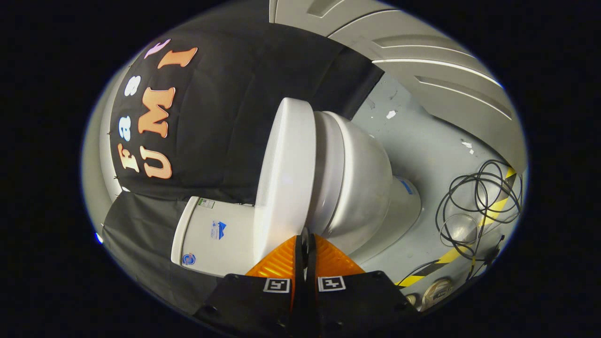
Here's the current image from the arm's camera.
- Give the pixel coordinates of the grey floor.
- (432, 145)
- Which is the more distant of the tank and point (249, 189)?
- That's point (249, 189).
